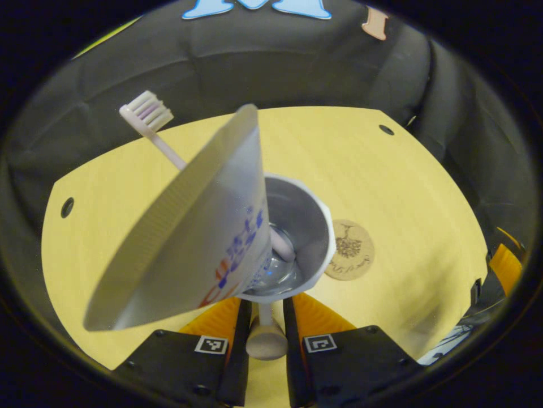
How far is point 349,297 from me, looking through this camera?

19.2 centimeters

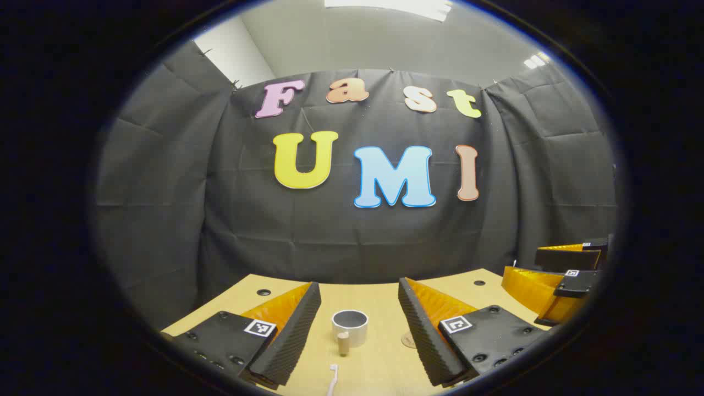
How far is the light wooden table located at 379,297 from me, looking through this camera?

57.1 centimeters

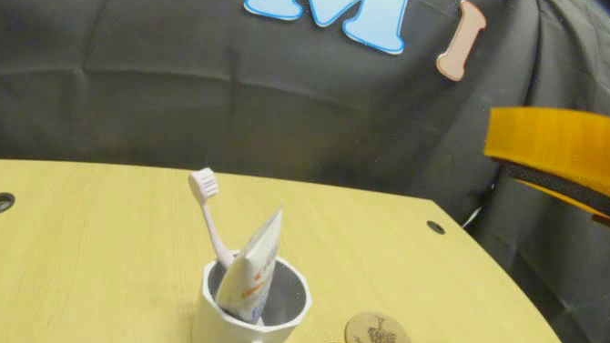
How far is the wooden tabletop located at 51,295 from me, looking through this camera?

18.5 centimeters

